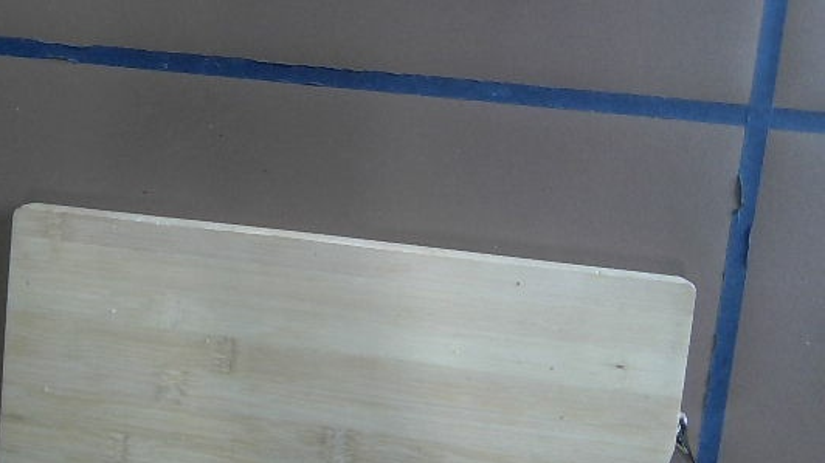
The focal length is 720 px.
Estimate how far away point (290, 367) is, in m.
0.353
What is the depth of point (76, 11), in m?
0.368
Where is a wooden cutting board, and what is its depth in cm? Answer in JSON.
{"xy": [216, 381], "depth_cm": 35.7}
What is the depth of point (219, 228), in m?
0.355
